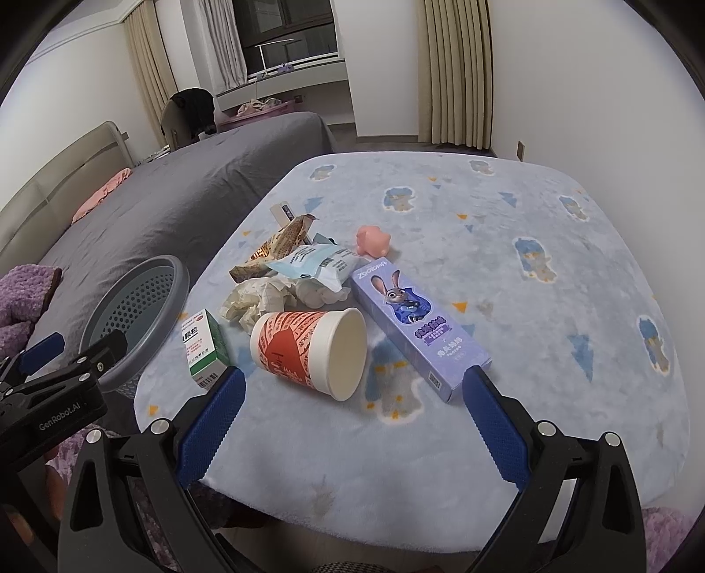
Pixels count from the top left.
Operator: Relative to the camera, where is the small pink toy? Axes are x right, y down, z forward; units are cm.
Robot: 2.3, -6.9, 31.3
Operator: Roughly where is the cup relative to the camera, in cm? Use x right, y down, z forward for the axes and give x, y, z.
Robot: -2.3, 3.4, 18.0
